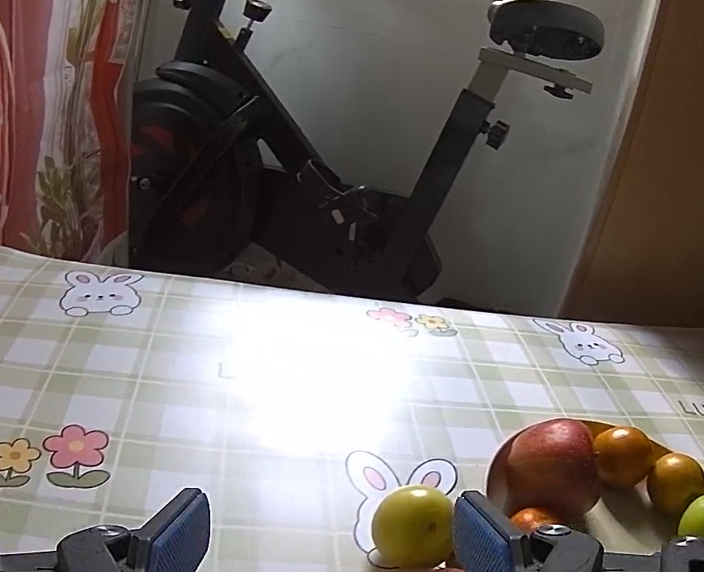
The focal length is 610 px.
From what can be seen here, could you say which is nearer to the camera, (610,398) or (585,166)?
(610,398)

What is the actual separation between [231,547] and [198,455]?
0.07 meters

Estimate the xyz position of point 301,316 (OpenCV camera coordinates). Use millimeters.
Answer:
(-44, 26, 528)

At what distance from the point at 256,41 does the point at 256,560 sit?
136.5 cm

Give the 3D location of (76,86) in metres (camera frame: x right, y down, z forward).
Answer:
(-0.457, -0.348, 0.918)

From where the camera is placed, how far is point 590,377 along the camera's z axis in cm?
52.3

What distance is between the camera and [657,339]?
0.62 m

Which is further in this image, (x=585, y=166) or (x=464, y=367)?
(x=585, y=166)

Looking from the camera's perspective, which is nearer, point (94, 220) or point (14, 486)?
point (14, 486)

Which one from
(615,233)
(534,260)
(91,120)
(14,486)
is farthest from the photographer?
(534,260)

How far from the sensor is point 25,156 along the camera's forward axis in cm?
74.9

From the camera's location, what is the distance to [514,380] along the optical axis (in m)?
0.50

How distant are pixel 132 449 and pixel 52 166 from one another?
2.281 feet

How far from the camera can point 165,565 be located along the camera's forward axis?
0.10m

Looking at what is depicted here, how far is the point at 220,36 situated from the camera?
1153 millimetres

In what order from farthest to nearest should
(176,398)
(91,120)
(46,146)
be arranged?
(91,120) → (46,146) → (176,398)

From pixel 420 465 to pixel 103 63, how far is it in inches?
38.26

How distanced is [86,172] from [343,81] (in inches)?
25.60

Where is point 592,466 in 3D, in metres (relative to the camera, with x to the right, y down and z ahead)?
(0.143, 0.103, 0.329)

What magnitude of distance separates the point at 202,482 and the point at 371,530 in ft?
0.34

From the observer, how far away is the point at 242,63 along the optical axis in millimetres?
1163

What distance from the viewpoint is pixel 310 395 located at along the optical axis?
0.43 metres

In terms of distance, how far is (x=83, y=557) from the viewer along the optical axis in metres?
0.08
